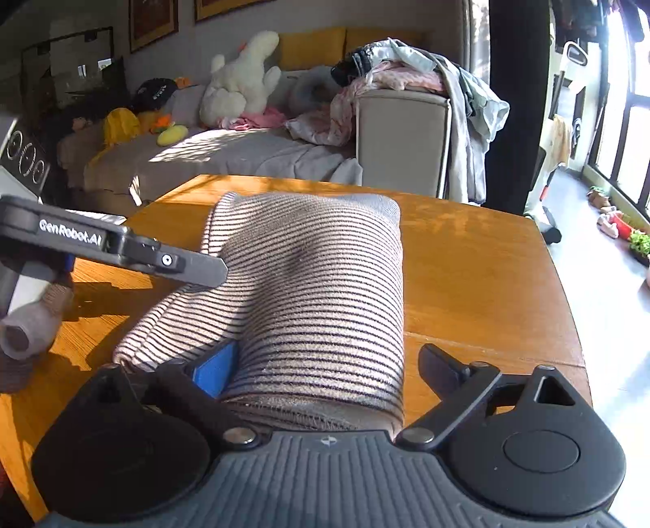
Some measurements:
**Depth of the white plush toy located at (239, 81) from the viewer?
(1) 1.3 m (2) 2.0 m**
1

**So how far is the sofa located at (227, 154) from the white plush toy located at (239, 81)?
(1) 0.6 m (2) 0.3 m (3) 0.2 m**
1

**If I'm looking through this camera, how far away is the sofa located at (227, 154)?
(1) 0.7 m (2) 1.0 m**
2

**How far is it from the point at (290, 44) over to the point at (187, 141)?
(1) 0.8 m (2) 0.4 m (3) 0.1 m (4) 0.2 m**
1

**Now find how far the point at (395, 22) is from the point at (283, 75).
(1) 0.3 m (2) 0.7 m (3) 0.1 m (4) 1.4 m**
2

